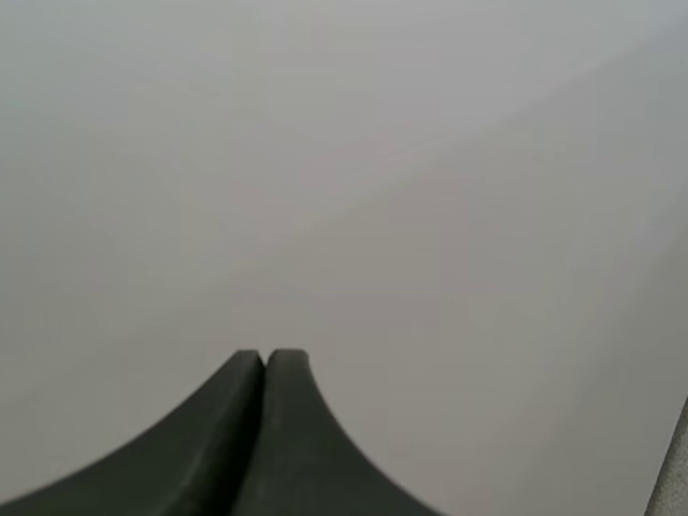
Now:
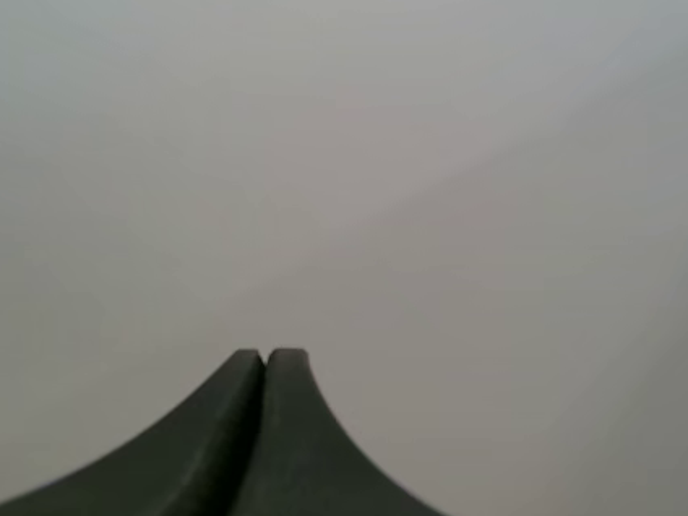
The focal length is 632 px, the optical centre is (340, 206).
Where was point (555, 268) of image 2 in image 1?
[503, 271]
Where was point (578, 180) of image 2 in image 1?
[525, 185]
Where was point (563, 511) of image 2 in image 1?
[511, 510]
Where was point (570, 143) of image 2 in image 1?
[517, 149]
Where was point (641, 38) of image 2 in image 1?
[586, 47]
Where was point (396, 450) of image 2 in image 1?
hidden
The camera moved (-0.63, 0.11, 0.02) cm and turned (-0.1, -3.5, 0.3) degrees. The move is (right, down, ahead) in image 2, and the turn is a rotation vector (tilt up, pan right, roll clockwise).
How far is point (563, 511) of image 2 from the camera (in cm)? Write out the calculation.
Same point in image 1: (511, 510)
Lens distortion: small
Without the rotation = (511, 510) rotated by (0.1, 3.5, -0.3) degrees = (555, 513)
Parallax in x = 555 - 563 = -8 px, too small to triangulate
Depth by eye ≈ 41.8 cm
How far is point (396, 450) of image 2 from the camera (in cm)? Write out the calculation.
Same point in image 1: hidden, so can't triangulate
Depth by eye ≈ 38.0 cm
